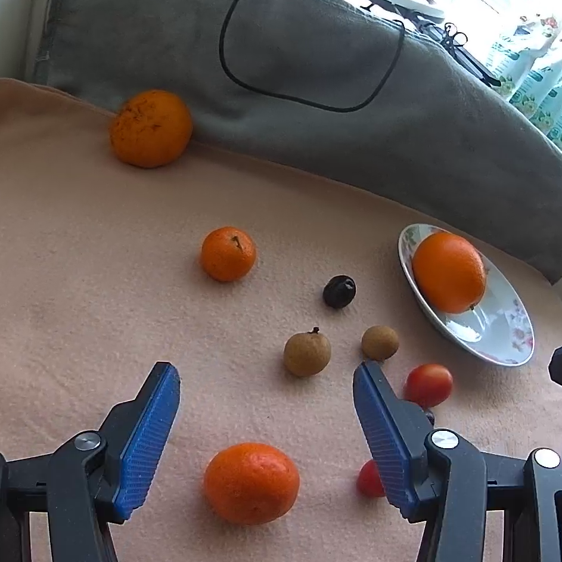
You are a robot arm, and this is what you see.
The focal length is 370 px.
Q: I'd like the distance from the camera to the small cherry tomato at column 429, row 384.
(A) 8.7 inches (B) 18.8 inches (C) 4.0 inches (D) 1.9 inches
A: (A)
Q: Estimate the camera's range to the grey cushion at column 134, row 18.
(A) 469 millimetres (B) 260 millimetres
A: (B)
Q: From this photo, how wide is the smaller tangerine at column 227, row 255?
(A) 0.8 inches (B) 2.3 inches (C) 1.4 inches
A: (C)
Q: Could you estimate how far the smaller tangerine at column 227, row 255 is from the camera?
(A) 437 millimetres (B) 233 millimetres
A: (B)
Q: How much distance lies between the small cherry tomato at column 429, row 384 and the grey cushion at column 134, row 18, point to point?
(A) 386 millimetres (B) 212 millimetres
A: (A)
